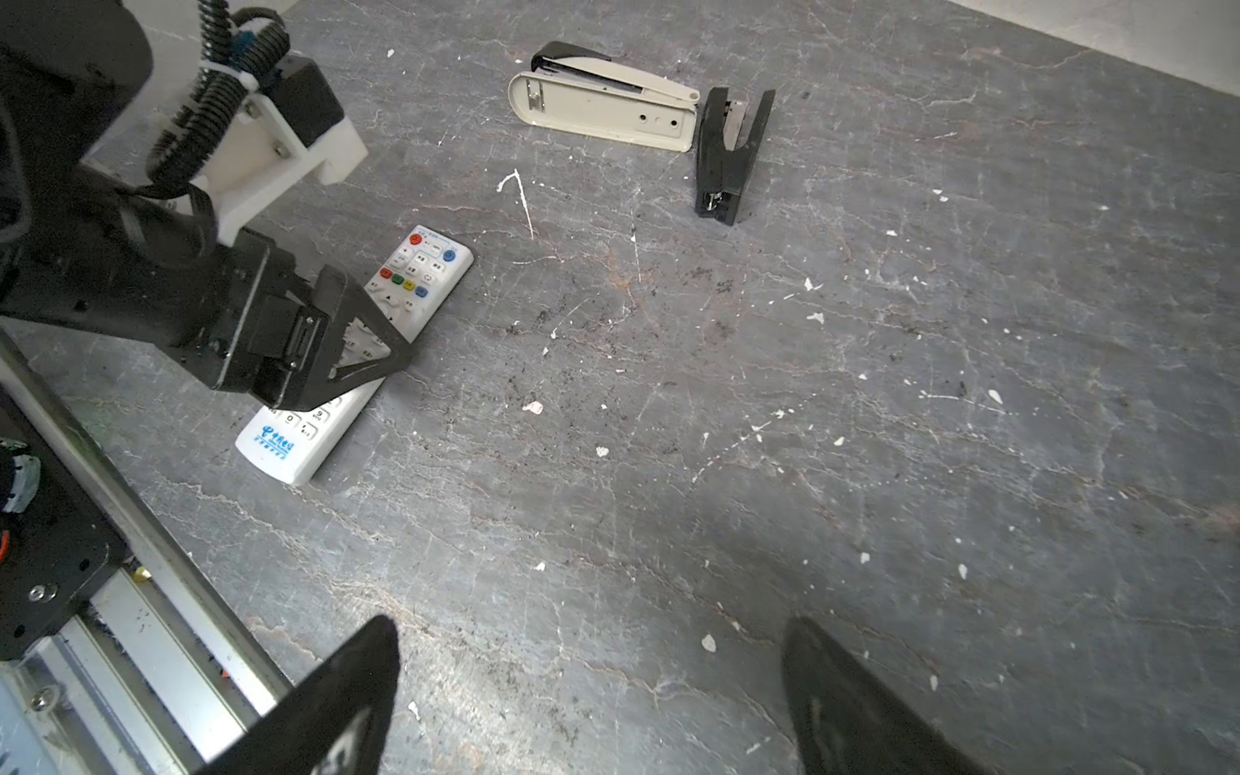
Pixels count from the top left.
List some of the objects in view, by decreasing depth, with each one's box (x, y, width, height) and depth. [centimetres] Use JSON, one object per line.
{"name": "beige stapler", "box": [508, 41, 191, 111], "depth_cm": 34.7}
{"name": "black plastic clip", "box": [695, 87, 81, 138], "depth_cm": 30.8}
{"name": "white remote control", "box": [235, 226, 238, 260], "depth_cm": 26.6}

